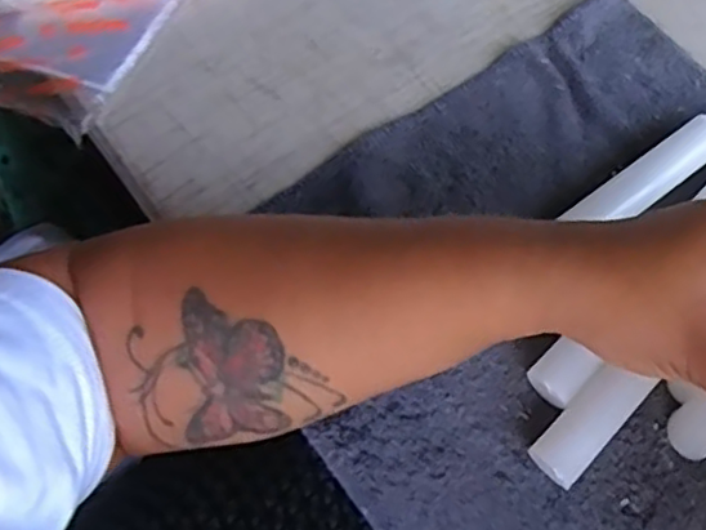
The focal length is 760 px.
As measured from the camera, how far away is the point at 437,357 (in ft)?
1.00

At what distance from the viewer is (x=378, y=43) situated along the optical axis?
0.43 m

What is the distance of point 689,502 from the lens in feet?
1.03

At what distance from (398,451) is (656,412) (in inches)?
4.54

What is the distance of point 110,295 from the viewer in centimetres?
32.5

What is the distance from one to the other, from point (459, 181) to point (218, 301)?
144 mm

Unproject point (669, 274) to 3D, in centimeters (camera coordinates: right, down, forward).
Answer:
(10.7, 0.3, 24.4)

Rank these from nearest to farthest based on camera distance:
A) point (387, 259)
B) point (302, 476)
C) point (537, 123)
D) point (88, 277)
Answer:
point (387, 259) → point (88, 277) → point (537, 123) → point (302, 476)

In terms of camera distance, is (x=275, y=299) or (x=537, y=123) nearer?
(x=275, y=299)

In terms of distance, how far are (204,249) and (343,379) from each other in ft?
0.25

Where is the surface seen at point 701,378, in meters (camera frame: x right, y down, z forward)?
(0.116, 0.038, 0.243)

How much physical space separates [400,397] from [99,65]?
251mm

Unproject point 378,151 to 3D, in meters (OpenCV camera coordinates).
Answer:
(0.015, -0.059, 0.395)

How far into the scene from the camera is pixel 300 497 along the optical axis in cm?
51.2

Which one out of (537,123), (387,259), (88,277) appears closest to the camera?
(387,259)

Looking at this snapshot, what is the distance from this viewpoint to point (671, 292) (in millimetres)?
243

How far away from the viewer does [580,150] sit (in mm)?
388

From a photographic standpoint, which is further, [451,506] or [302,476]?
[302,476]

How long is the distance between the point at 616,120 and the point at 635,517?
0.20 m

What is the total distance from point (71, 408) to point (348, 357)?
3.89 inches

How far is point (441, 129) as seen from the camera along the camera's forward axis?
1.322 feet

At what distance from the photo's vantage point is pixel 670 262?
0.25 meters
